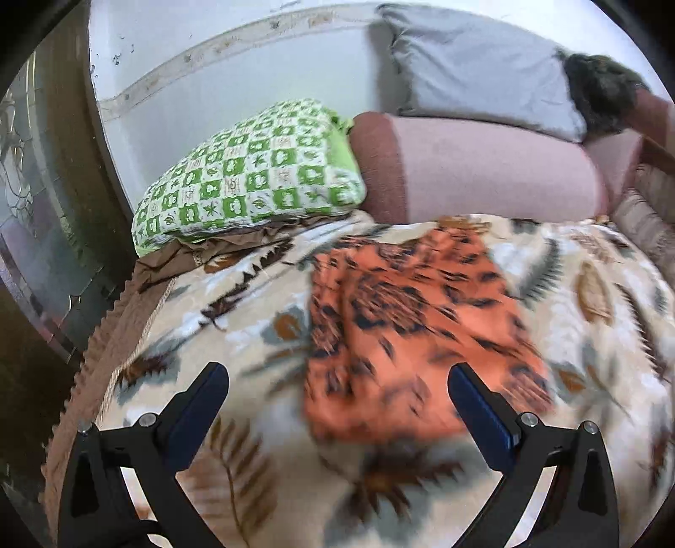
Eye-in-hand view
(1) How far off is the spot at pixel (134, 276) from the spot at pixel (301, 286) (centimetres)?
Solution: Just about 32 cm.
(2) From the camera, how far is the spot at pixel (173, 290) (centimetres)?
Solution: It's roughly 40 cm from the lens.
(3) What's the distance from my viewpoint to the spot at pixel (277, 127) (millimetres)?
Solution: The camera is 433 mm from the spot at pixel (277, 127).
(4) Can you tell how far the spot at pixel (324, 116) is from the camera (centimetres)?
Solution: 50 cm.
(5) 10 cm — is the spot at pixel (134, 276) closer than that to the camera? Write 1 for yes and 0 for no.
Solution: 0
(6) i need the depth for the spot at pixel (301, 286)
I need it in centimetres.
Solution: 37 cm.
